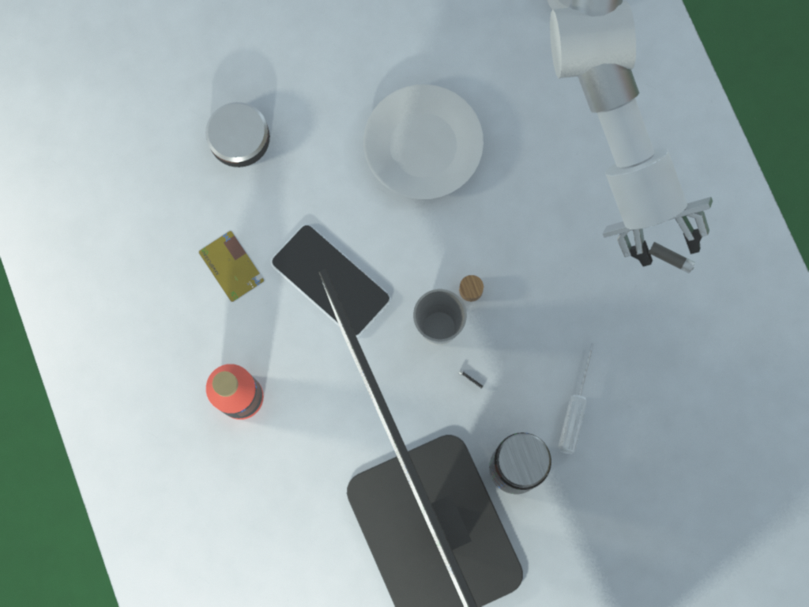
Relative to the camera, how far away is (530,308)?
1.708 m

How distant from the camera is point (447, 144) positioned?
175.0 cm

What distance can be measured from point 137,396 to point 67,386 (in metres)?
0.096

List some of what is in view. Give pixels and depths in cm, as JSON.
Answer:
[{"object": "cup", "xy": [439, 316], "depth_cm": 170.4}, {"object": "card", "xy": [231, 266], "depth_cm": 172.5}]

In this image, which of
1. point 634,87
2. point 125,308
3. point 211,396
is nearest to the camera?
point 634,87

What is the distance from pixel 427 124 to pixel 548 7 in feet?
0.798

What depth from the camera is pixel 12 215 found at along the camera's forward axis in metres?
1.745

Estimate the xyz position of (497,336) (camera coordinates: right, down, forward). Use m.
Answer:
(0.124, 0.044, 1.702)

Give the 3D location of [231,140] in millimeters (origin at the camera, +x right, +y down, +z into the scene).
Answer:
(-235, -222, 1724)

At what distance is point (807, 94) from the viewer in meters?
2.639

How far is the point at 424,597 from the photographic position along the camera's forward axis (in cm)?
162.9

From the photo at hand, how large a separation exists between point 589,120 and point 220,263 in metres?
0.545

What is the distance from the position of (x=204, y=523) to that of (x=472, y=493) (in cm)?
35.2

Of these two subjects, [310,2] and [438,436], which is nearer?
[438,436]

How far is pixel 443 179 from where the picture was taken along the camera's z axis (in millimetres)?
1734

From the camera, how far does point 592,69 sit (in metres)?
1.308

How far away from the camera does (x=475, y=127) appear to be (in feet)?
5.705
